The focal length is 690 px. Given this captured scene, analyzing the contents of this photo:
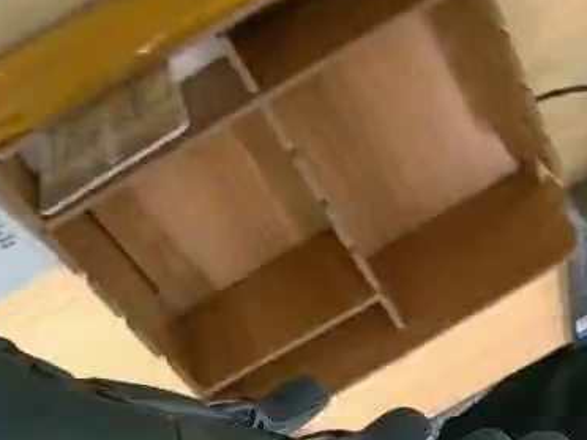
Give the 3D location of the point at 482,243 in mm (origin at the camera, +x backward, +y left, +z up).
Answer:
(-334, -95, -12)

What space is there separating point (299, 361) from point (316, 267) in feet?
0.157

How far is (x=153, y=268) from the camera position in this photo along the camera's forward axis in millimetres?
351

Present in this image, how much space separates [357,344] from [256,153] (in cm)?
10.4

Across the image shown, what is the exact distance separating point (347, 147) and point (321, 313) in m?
0.082

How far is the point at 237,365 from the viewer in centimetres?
32.4

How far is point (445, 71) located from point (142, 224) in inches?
6.43

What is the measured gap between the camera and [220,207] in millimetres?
341

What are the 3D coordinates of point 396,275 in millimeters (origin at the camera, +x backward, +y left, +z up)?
(-345, -53, -28)

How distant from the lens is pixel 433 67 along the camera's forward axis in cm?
32.7

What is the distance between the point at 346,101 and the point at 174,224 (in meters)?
0.102

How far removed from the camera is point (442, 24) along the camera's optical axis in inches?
12.64

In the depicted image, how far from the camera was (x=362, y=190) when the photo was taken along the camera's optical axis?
34.6 cm

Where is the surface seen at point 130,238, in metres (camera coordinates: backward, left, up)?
(-0.344, 0.076, -0.010)

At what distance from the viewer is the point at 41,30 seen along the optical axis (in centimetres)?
31.6

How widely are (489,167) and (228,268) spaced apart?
0.475ft

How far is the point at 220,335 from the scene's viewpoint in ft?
1.119

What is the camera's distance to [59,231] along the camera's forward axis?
0.300 metres
